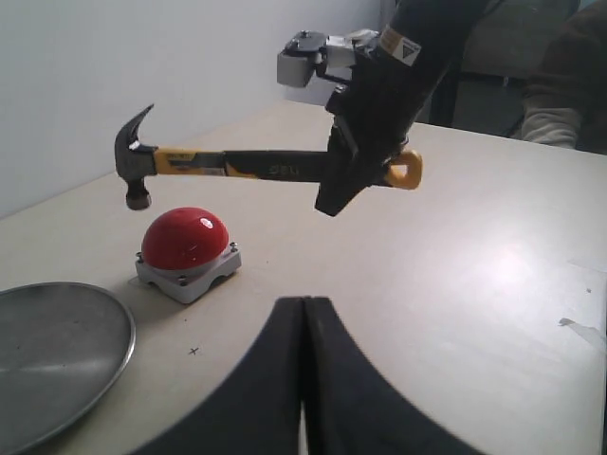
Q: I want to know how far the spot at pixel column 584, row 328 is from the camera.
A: ~45 cm
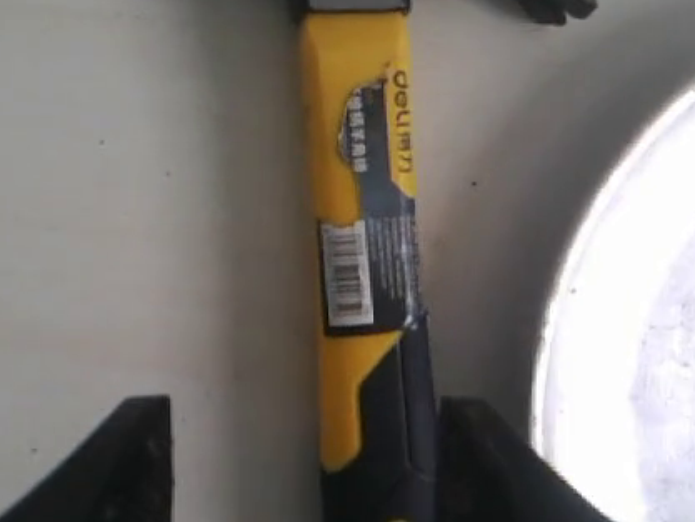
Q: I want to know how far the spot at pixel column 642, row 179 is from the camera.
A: ~20 cm
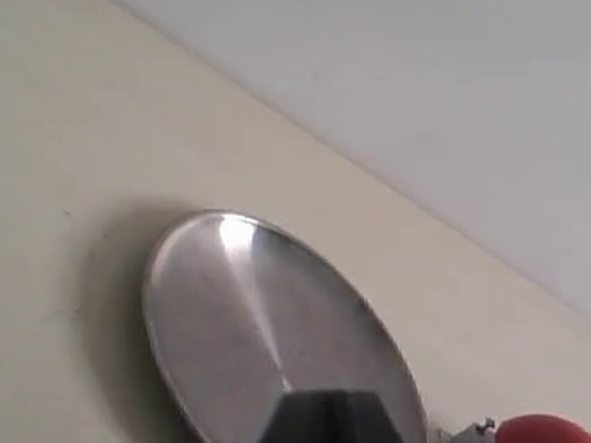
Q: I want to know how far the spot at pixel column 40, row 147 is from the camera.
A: ~47 cm
